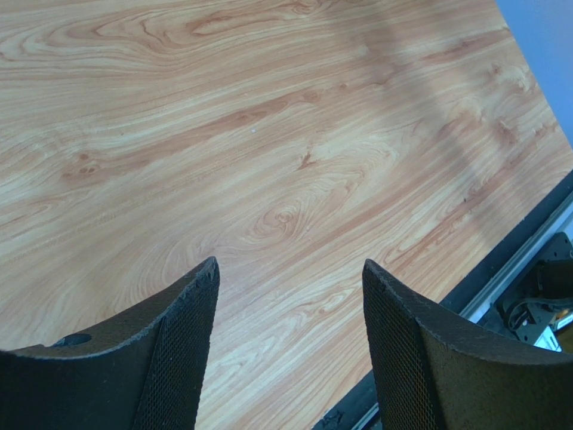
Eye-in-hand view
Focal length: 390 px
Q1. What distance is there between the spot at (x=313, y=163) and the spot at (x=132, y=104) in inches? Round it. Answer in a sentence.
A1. The actual distance between the spot at (x=313, y=163) and the spot at (x=132, y=104) is close to 7 inches.

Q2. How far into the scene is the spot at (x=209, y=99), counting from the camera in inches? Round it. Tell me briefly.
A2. The scene depth at the spot at (x=209, y=99) is 14 inches.

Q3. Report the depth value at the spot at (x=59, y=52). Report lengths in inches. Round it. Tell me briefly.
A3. The spot at (x=59, y=52) is at a depth of 12 inches.

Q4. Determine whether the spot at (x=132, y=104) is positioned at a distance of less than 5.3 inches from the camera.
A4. Nope

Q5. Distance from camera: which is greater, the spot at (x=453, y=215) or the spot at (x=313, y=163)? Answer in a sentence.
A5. When the spot at (x=453, y=215) and the spot at (x=313, y=163) are compared by camera distance, the farther is the spot at (x=453, y=215).

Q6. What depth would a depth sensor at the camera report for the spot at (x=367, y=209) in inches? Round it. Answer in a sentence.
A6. The range from the camera to the spot at (x=367, y=209) is 16 inches.

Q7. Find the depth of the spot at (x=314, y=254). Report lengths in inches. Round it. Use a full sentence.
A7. The camera's distance to the spot at (x=314, y=254) comes out to 14 inches.

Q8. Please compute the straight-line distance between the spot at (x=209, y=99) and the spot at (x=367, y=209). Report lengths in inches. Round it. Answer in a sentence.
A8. The segment joining the spot at (x=209, y=99) and the spot at (x=367, y=209) has a length of 8 inches.

